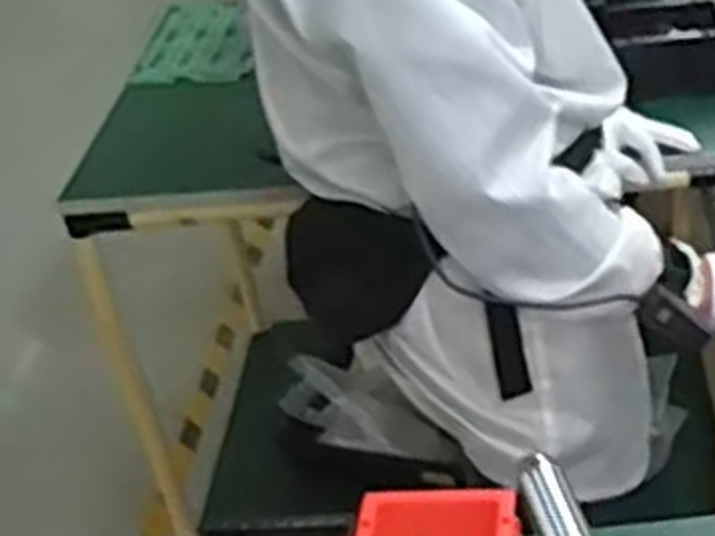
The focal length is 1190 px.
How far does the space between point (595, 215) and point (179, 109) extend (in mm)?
892

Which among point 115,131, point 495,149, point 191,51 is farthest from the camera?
point 191,51

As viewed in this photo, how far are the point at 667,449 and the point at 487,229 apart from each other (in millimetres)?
1087

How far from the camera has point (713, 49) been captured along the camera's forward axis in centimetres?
160.9

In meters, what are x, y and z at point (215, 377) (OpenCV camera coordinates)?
(-0.310, 0.244, 2.686)

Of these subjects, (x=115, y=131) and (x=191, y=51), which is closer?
(x=115, y=131)

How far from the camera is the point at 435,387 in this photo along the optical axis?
1.183 m

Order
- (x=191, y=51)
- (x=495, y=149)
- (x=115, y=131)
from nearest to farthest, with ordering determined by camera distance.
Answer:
(x=495, y=149) → (x=115, y=131) → (x=191, y=51)

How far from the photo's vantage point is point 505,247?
97.2 centimetres

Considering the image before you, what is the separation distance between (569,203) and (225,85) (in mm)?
932

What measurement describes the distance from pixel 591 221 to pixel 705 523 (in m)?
0.267

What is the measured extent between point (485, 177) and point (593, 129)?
11.09 inches

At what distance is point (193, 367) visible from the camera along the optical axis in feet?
8.593

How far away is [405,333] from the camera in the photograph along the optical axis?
117.7cm

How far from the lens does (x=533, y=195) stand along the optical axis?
955 millimetres

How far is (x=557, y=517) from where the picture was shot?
532mm

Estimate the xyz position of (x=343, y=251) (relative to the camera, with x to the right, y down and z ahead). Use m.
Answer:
(-0.012, -0.016, 1.205)

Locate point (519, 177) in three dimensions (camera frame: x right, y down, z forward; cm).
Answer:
(13.0, -7.3, 95.5)

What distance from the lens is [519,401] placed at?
114.0cm

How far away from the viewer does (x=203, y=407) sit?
2615 mm

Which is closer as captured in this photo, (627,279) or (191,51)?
(627,279)

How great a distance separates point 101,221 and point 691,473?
1.024 m
